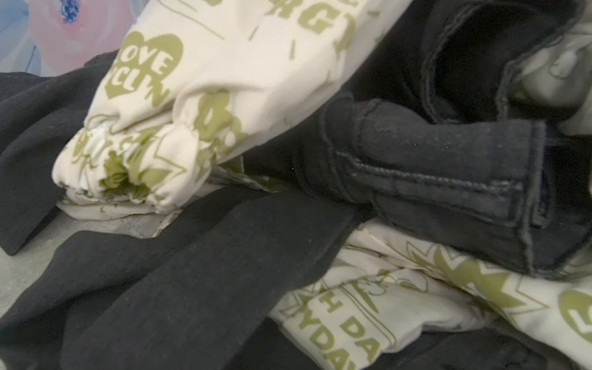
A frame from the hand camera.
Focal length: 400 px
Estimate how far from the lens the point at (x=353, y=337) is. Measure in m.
Roughly 0.157 m from the viewpoint.
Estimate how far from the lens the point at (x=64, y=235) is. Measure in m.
Roughly 0.253 m from the viewpoint.
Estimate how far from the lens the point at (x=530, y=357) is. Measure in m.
Roughly 0.197 m from the viewpoint.
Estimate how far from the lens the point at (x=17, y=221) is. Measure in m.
Roughly 0.226 m from the viewpoint.
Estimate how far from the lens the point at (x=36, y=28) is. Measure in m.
Roughly 0.316 m from the viewpoint.
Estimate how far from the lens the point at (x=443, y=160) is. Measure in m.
Roughly 0.130 m from the viewpoint.
